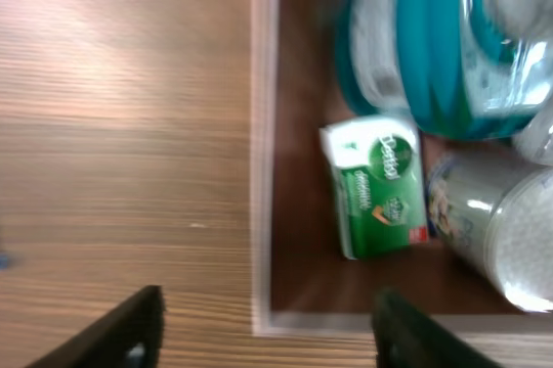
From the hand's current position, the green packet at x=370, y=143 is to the right.
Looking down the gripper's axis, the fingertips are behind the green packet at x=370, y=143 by 11.9 centimeters.
